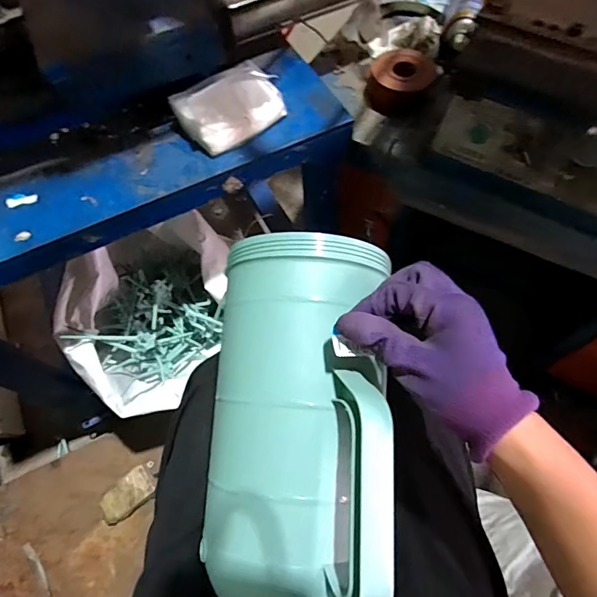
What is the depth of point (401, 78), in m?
0.610
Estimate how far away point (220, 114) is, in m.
0.488
